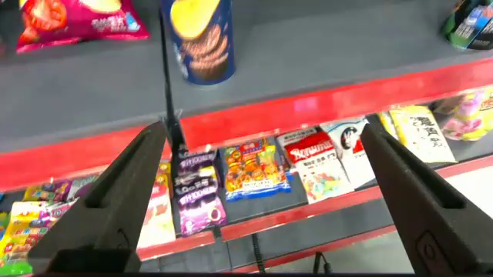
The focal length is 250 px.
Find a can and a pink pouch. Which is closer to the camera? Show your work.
Can: pixel (197, 18), depth ≈ 21.5 cm
Pink pouch: pixel (64, 22), depth ≈ 31.2 cm
Compare the depths: 21.5 < 31.2
Answer: can
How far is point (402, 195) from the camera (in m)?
0.094
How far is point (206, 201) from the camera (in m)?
0.616
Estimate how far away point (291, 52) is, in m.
0.314
